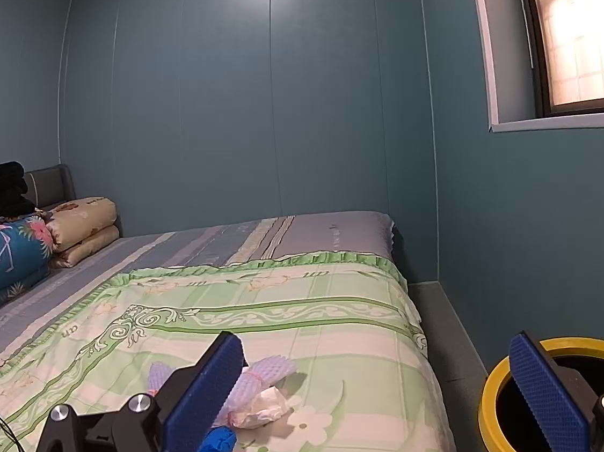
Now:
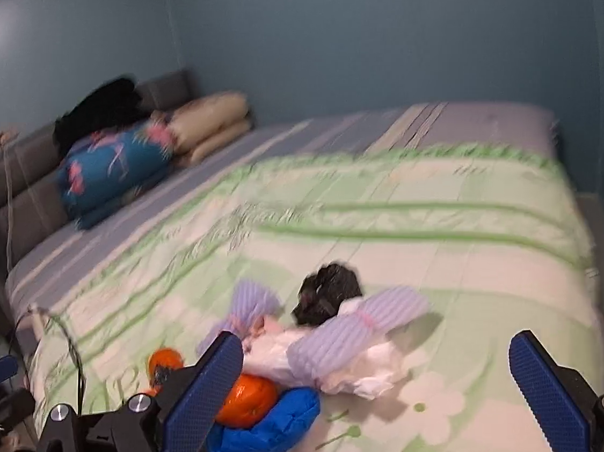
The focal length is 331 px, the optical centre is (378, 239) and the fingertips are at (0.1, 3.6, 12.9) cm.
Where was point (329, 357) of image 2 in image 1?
[238, 396]
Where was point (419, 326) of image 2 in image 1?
[291, 382]
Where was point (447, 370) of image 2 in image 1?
[316, 403]
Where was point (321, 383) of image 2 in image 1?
[233, 420]
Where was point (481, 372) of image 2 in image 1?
[339, 400]
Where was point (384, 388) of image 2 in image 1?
[277, 413]
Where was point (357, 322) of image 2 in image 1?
[249, 377]
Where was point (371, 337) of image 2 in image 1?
[261, 386]
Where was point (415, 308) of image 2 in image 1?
[286, 368]
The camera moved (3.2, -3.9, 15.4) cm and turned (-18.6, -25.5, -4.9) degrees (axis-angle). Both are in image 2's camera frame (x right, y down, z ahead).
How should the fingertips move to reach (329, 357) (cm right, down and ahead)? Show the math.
In image 1: (238, 396)
Lens distortion: too large to triangulate
Estimated depth ≈ 24.0 cm
Right of the camera ≈ -3.7 cm
Down from the camera ≈ 9.1 cm
From the fingertips = (right, down, depth) − fingertips = (-3.7, 9.1, 24.0) − (0.1, 3.6, 12.9) = (-3.8, 5.5, 11.1) cm
Between the fingers? no
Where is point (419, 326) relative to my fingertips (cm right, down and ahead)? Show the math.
In image 1: (291, 382)
Lens distortion: too large to triangulate
Estimated depth ≈ 32.7 cm
Right of the camera ≈ 4.2 cm
Down from the camera ≈ 8.9 cm
From the fingertips = (right, down, depth) − fingertips = (4.2, 8.9, 32.7) − (0.1, 3.6, 12.9) = (4.1, 5.3, 19.8) cm
Between the fingers? no
